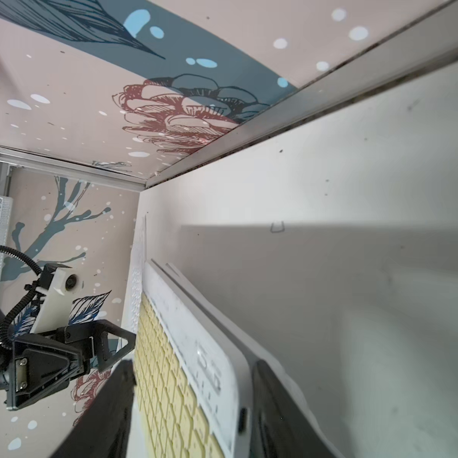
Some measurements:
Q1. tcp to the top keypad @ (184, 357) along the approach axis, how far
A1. In the pointing direction, the distance still to close between the jaws and the top keypad @ (184, 357) is 0.034 metres.

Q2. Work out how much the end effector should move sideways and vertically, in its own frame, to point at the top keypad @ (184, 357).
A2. To center the top keypad @ (184, 357) on the tool axis, the gripper moves 0.005 metres to the left and 0.035 metres down.

